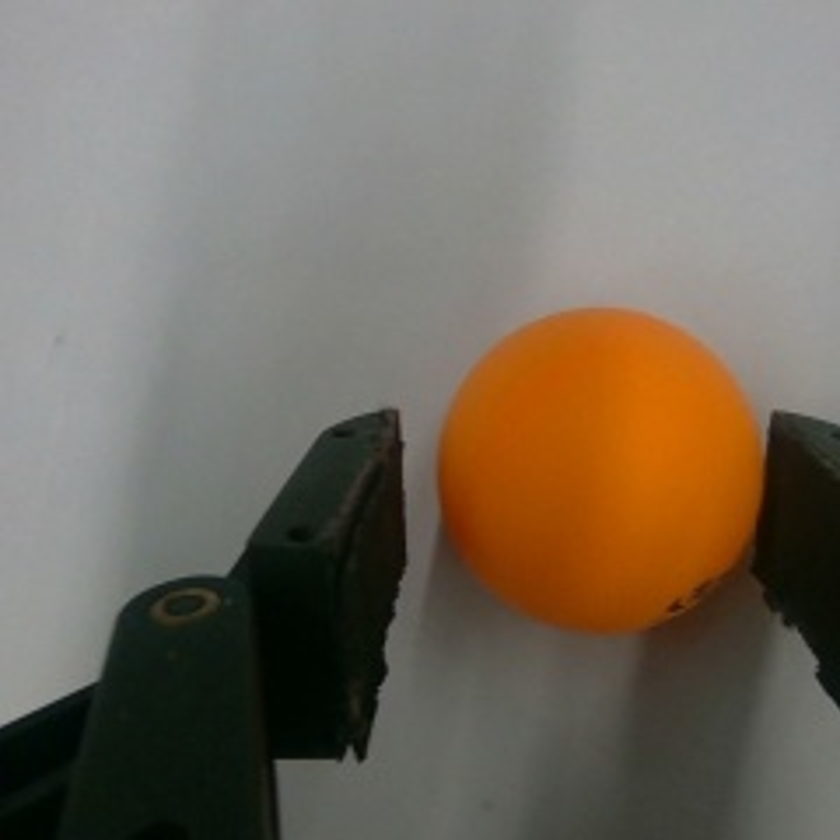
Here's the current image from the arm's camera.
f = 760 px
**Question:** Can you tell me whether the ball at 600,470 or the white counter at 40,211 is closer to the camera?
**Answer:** The ball.

